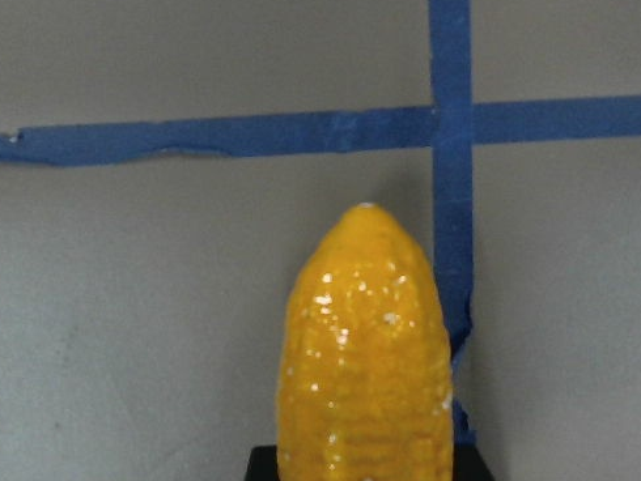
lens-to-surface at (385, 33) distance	14.6 centimeters
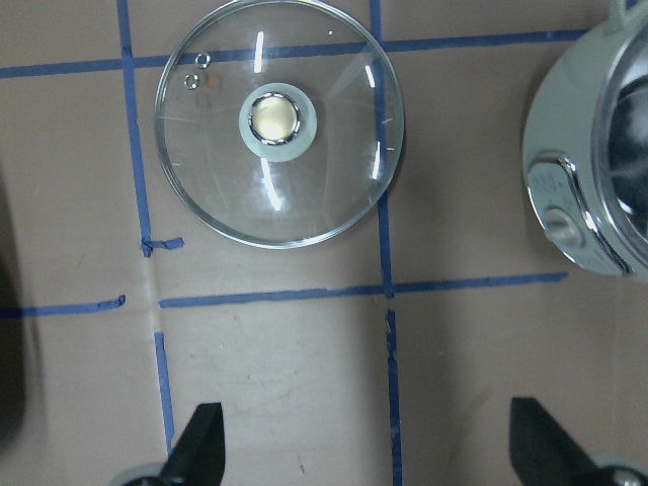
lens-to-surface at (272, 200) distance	46.7 centimeters
